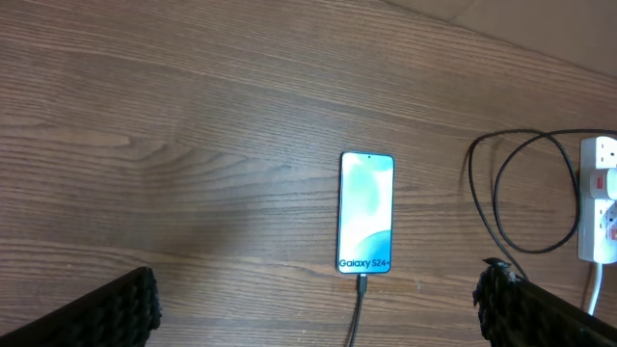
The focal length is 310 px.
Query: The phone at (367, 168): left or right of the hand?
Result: For alignment with the phone at (367, 168), the direction of travel is right.
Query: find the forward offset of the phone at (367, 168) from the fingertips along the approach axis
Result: The gripper's remaining advance to be level with the phone at (367, 168) is 12.0 in.
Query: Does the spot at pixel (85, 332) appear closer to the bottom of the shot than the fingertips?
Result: Yes.
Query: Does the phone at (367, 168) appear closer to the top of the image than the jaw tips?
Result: Yes.
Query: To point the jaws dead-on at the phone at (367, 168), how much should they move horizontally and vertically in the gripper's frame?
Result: To center the phone at (367, 168) on the tool axis, the gripper moves 3.1 in to the right and 4.1 in down.
